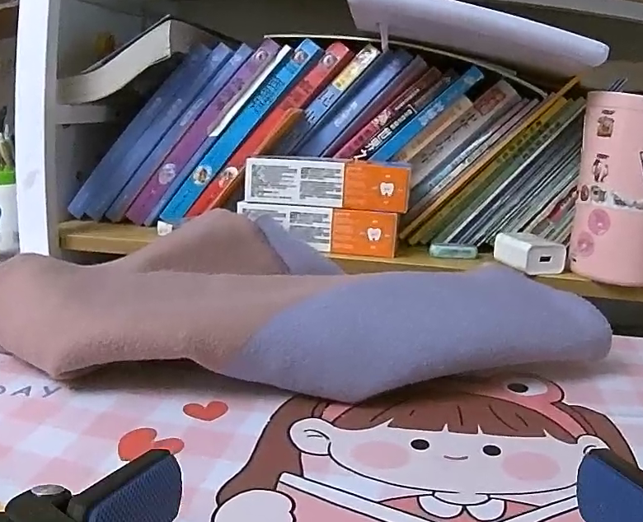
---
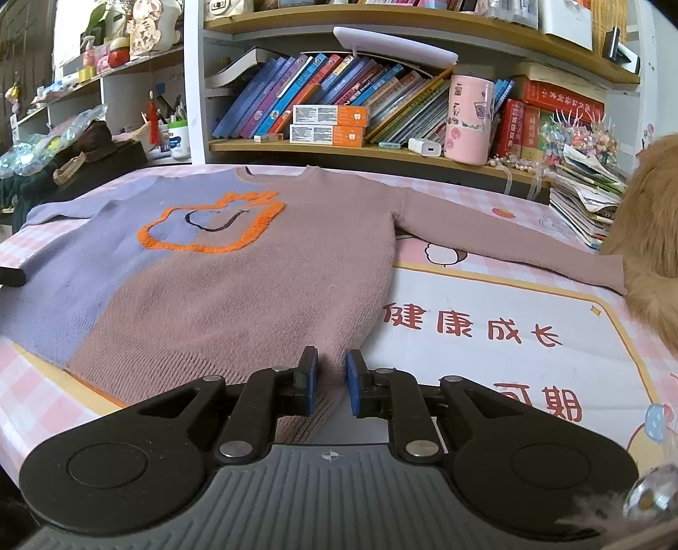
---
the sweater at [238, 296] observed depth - 21 cm
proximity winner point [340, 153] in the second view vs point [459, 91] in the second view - Point [459, 91] in the second view
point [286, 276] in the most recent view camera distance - 24 cm
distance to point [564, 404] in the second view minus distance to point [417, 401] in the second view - 7 cm
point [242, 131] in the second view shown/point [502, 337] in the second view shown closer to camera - Point [502, 337] in the second view shown
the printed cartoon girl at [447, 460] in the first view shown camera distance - 29 cm
